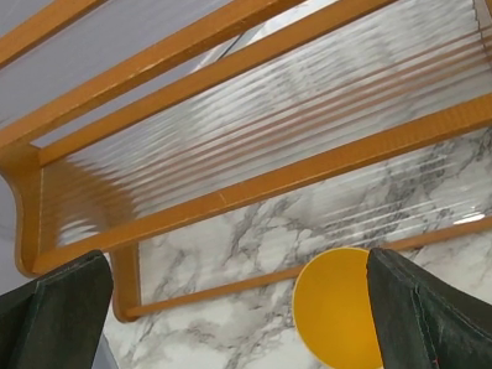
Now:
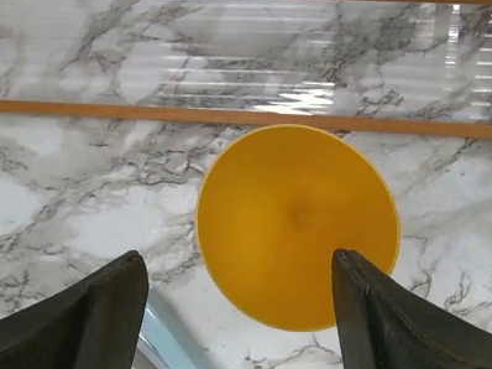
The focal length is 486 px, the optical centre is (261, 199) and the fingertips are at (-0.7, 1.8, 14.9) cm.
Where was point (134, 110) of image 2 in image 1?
[270, 276]
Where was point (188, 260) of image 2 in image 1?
out of view
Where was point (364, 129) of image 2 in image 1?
[432, 241]
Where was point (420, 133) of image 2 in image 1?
[476, 231]
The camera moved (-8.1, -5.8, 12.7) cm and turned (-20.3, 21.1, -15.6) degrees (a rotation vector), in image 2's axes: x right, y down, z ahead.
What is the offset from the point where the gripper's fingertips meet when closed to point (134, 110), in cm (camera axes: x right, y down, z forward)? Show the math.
Match in image 1: (270, 276)
Lens distortion: small
Without the rotation = (270, 276) rotated by (20.3, -21.1, 15.6) degrees = (85, 75)
Shift in x = 85 − 134 = -49 px
Pixels from centre = 85 − 261 = -176 px
Depth = (focal length × move right − pixels from centre × move ahead) / shift = (486 × (-8.1) − (-176) × 12.7) / (-49) = (-3936.6 − (-2235.2)) / (-49) = -1701.4 / (-49) = 34.7 cm
Right of the camera = (x − centre x) × depth / focal length = (134 − 261) × 34.7 / 486 = -9.1 cm
Down from the camera = (y − centre y) × depth / focal length = (110 − 199) × 34.7 / 486 = -6.4 cm
Offset = (right, down, depth) − fingertips = (-9.1, -6.4, 34.7) − (-0.7, 1.8, 14.9) = (-8.4, -8.2, 19.8) cm
Would the fingertips close on that exact spot? no
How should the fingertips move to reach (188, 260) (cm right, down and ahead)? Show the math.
Match in image 1: out of view, so can't triangulate
Estimated depth ≈ 37.0 cm
Right of the camera = (x − centre x) × depth / focal length = (188 − 261) × 37.0 / 486 = -5.6 cm
Down from the camera = (y − centre y) × depth / focal length = (260 − 199) × 37.0 / 486 = 4.6 cm
Offset = (right, down, depth) − fingertips = (-5.6, 4.6, 37.0) − (-0.7, 1.8, 14.9) = (-4.9, 2.8, 22.1) cm
Would the fingertips close on that exact spot? no
